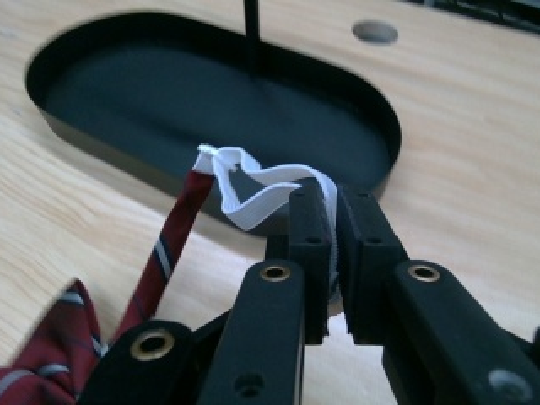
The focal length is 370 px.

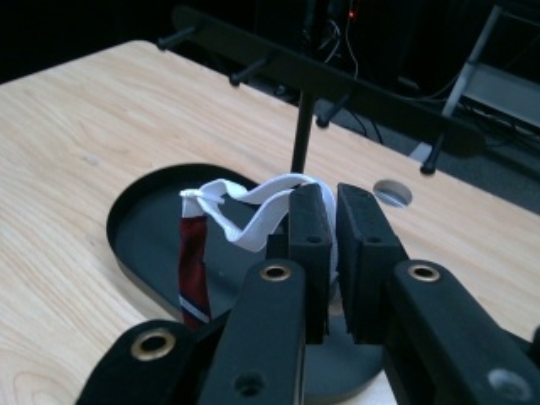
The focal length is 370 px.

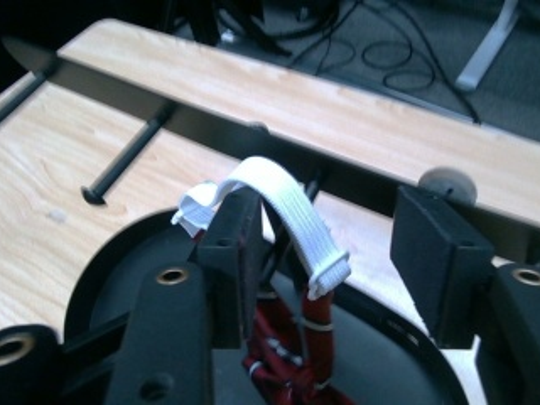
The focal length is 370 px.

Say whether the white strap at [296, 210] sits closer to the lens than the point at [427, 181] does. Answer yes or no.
yes

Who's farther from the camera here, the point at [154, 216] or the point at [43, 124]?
the point at [43, 124]

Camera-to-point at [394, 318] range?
24.2 centimetres

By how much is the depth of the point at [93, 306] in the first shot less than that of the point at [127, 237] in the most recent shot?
10.9 centimetres

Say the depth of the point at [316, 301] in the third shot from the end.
8.0 centimetres

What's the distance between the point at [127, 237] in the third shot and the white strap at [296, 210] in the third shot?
25.5 centimetres

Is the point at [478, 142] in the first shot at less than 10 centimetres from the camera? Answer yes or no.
no

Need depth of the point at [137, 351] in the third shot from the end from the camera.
5.8 centimetres

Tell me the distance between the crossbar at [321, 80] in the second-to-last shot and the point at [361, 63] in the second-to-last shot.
177.8 centimetres

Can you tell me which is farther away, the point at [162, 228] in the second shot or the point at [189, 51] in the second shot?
the point at [189, 51] in the second shot

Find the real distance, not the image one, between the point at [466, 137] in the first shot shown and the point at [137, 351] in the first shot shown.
29.8 centimetres

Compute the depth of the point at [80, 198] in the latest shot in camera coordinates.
38.2 centimetres

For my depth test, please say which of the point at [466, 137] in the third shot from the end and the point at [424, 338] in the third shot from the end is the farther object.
the point at [466, 137] in the third shot from the end

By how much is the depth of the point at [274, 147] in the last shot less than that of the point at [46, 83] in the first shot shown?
21.1 centimetres

